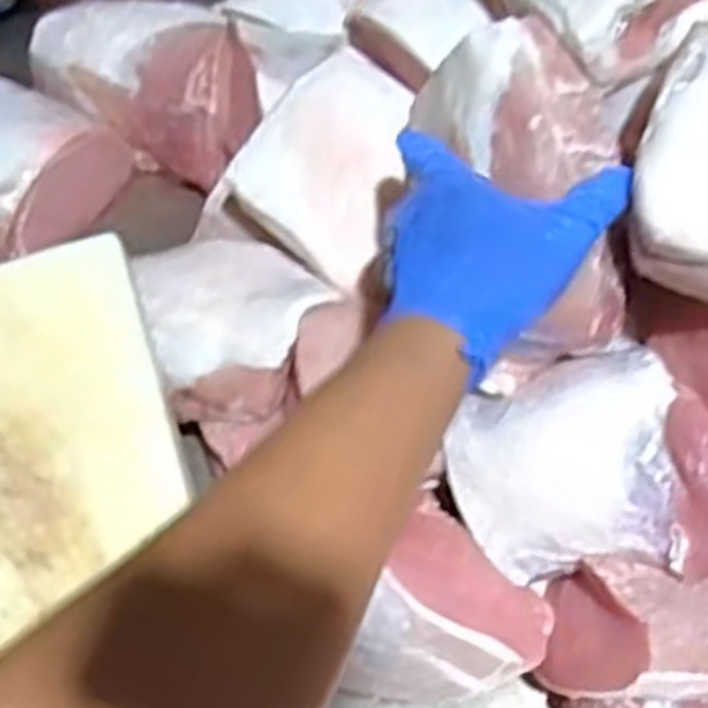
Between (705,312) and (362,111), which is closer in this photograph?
(705,312)

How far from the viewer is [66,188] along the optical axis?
0.796m

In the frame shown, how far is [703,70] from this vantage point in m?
0.492

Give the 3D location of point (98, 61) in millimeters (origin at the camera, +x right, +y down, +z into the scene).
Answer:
(-170, -197, 810)

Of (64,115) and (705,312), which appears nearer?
(705,312)

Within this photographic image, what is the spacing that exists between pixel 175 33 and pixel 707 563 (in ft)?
1.699

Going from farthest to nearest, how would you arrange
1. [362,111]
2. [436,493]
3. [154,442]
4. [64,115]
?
1. [64,115]
2. [362,111]
3. [436,493]
4. [154,442]

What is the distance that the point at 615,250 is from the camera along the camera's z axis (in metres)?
0.522

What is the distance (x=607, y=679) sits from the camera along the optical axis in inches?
20.78

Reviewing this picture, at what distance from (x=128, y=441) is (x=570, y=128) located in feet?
0.830

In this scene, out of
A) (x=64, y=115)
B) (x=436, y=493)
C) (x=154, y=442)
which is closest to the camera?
(x=154, y=442)

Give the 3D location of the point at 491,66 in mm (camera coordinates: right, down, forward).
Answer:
(68, -138, 546)

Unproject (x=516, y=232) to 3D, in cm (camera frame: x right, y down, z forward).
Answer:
(6.6, -4.9, 45.0)

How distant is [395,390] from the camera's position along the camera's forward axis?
1.309 feet

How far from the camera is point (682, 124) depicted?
485 millimetres

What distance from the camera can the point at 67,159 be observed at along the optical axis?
792 millimetres

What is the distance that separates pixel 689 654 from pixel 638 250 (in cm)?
19.5

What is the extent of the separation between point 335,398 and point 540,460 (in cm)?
17.8

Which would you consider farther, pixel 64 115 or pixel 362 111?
pixel 64 115

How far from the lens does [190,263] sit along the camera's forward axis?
0.686m

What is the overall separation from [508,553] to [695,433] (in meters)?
0.116

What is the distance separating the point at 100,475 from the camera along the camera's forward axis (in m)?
0.516

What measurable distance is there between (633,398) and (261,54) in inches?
14.07
